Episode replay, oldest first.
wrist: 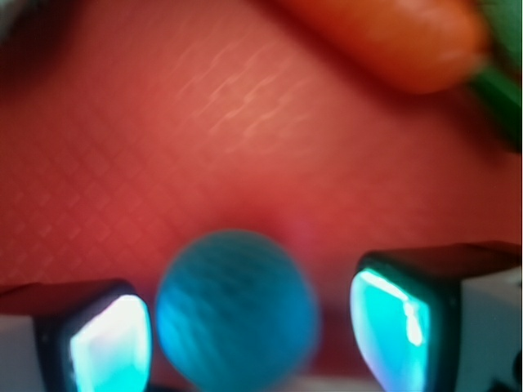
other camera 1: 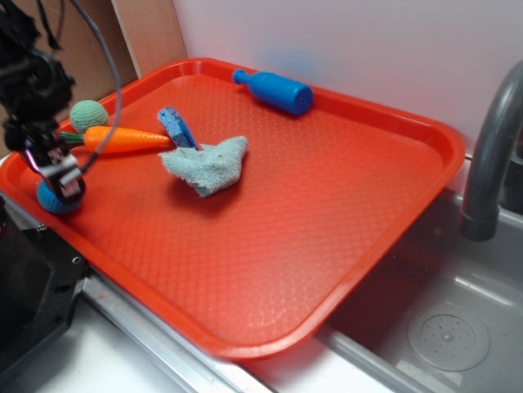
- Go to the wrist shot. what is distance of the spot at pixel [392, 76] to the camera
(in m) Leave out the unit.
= 0.079
